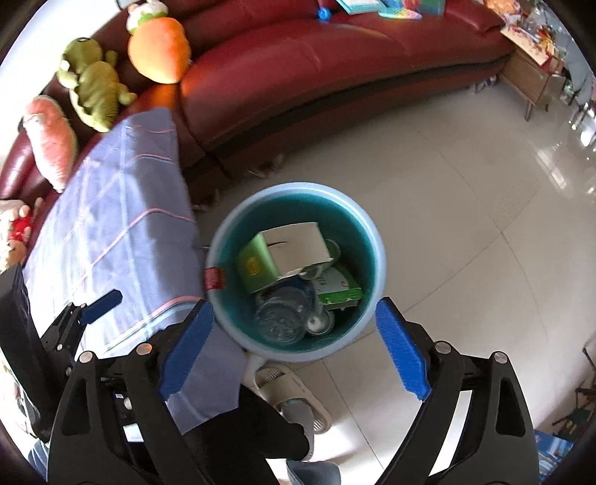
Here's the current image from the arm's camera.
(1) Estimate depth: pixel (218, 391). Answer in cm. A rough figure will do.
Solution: Approximately 20 centimeters
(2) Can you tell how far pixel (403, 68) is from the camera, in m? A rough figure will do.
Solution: Approximately 0.53 meters
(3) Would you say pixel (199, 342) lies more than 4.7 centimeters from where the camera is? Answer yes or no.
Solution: Yes
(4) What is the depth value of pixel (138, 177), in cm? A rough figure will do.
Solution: Approximately 32 centimeters
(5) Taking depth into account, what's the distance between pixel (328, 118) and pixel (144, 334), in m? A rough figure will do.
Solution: Approximately 0.73 meters
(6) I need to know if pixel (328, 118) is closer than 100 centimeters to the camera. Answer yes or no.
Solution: Yes
